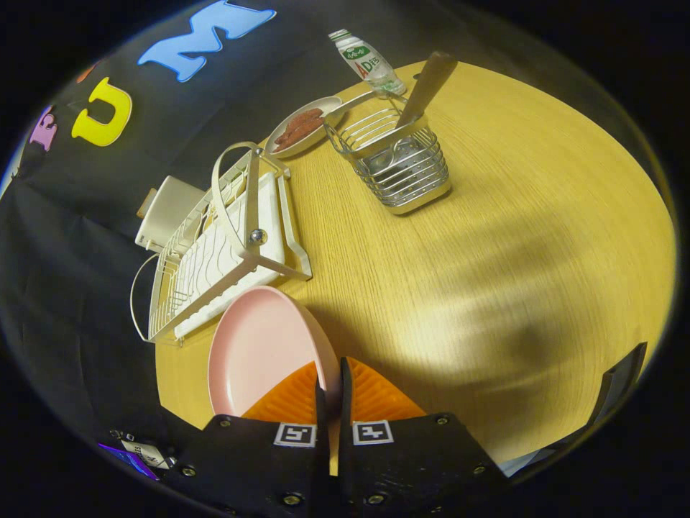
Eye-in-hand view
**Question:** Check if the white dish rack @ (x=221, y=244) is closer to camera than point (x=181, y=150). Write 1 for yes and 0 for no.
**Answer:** 1

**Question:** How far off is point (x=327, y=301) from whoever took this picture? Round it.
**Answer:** 0.23 m

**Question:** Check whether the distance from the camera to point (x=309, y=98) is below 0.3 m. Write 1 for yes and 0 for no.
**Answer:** 0

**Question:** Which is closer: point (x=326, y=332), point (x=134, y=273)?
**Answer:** point (x=326, y=332)

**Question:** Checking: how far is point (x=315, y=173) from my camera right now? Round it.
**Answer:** 0.35 m

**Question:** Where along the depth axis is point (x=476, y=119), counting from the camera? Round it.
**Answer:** 0.22 m

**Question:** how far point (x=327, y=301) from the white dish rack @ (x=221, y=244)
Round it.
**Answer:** 0.30 m

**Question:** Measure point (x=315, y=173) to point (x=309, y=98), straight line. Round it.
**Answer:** 0.40 m

